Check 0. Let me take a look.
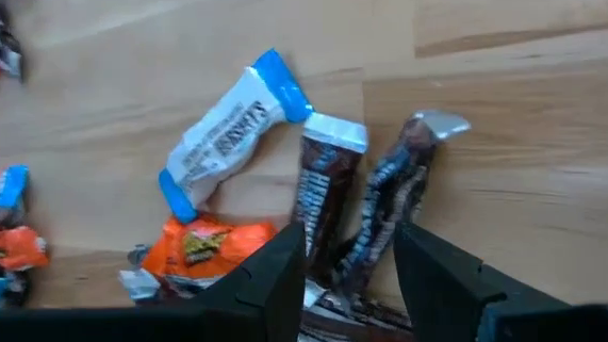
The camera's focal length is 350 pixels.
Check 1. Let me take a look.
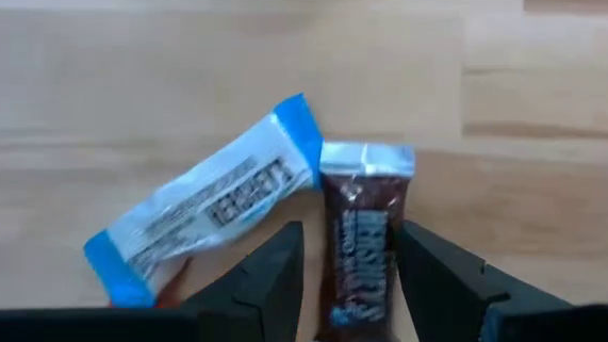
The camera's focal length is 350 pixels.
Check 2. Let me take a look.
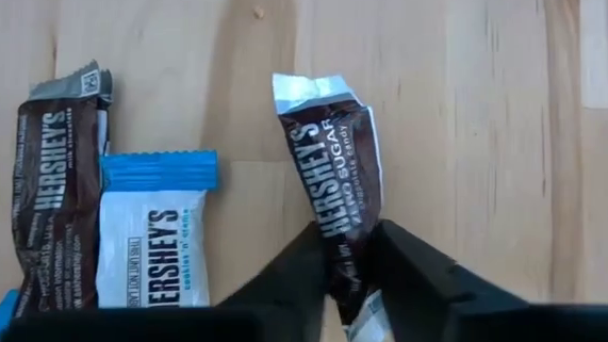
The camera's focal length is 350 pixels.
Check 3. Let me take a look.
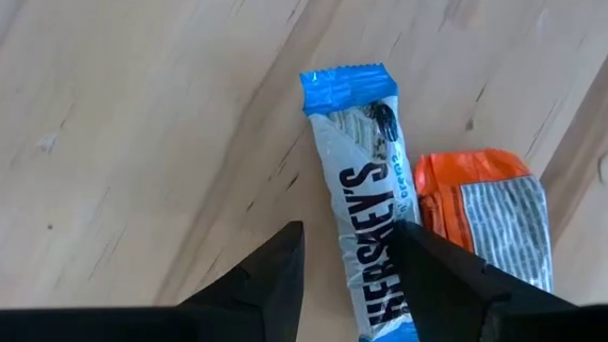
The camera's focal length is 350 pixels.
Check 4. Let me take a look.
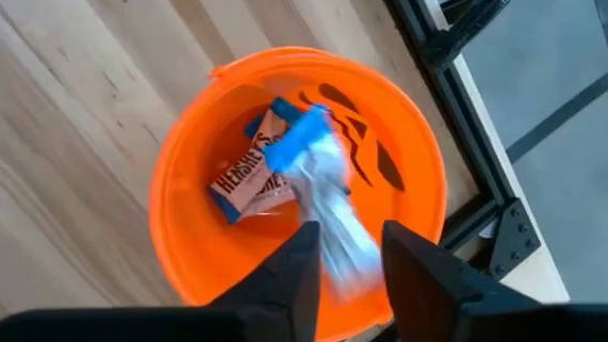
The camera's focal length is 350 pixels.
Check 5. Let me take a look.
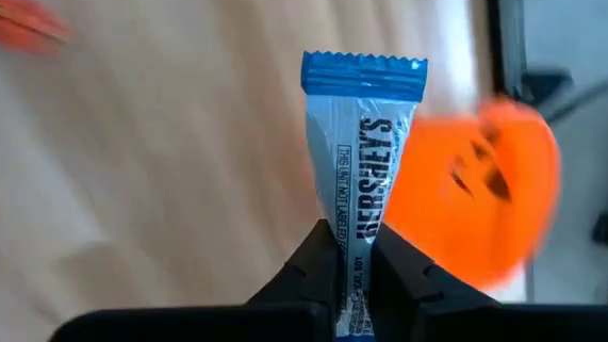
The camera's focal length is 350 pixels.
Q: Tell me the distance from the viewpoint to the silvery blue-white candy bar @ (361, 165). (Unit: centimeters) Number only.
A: 8.2
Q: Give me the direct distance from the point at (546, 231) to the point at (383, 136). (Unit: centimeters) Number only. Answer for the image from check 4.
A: 169.6
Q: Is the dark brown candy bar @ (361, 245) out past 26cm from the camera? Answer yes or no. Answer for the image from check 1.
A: No.
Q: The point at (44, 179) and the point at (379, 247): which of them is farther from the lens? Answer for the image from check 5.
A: point at (44, 179)
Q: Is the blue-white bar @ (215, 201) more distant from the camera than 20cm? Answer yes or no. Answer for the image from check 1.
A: No.
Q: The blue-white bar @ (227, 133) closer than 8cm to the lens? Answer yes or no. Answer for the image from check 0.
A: No.
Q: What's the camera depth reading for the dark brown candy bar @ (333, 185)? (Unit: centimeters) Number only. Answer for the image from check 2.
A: 8.8
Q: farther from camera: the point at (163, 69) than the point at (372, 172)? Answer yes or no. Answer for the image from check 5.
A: Yes.
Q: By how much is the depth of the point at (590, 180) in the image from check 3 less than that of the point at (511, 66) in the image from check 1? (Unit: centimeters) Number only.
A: 3.7
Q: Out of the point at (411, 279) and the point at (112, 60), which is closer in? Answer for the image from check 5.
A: point at (411, 279)
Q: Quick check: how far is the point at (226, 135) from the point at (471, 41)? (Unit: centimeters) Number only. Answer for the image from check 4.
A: 19.8
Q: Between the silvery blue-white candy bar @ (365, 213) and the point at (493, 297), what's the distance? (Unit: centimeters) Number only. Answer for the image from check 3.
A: 4.1
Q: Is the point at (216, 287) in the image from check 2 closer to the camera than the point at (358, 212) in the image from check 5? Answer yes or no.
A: No.
